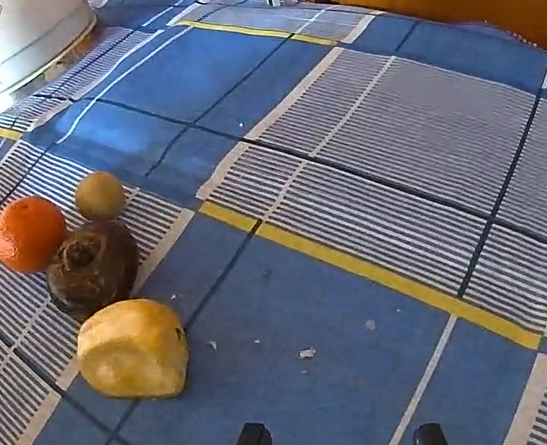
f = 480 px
1. How far does the camera sit from the point at (199, 204)?
9.1 in.
2. Of the two, the point at (91, 279) and the point at (165, 214), which one is farther back?
The point at (165, 214).
3. How far do you reckon the point at (516, 225) is from the point at (199, 204)?
5.8 in.
4. How far is the point at (37, 58) to the point at (477, 103)?
13.6 in.
5. Can you tell if the point at (338, 350) is closer to the camera than the point at (37, 58)?
Yes.
6. How far off is the point at (516, 225) from whoever took this picture?
7.4 in.
7. How far off is the point at (165, 214) from the point at (338, 350)?
4.4 in.
